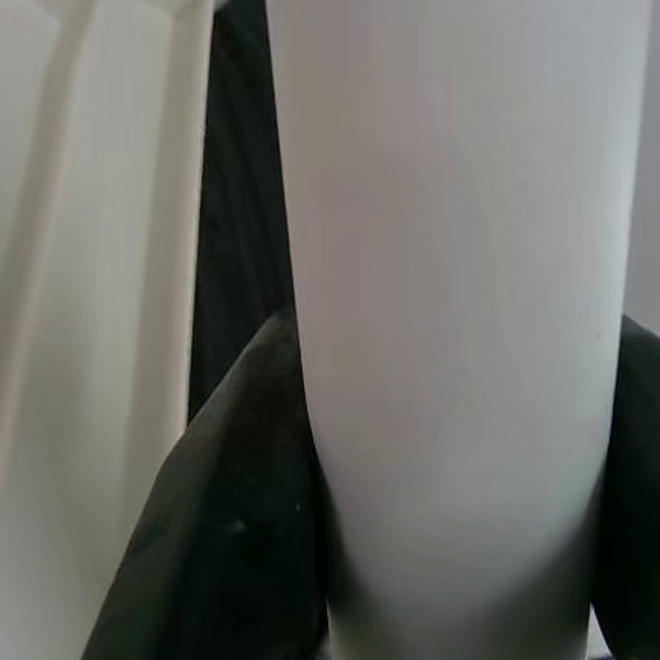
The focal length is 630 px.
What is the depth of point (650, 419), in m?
0.06
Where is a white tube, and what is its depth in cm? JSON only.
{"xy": [460, 64], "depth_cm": 5.3}
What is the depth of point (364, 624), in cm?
6.6
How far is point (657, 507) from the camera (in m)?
0.06
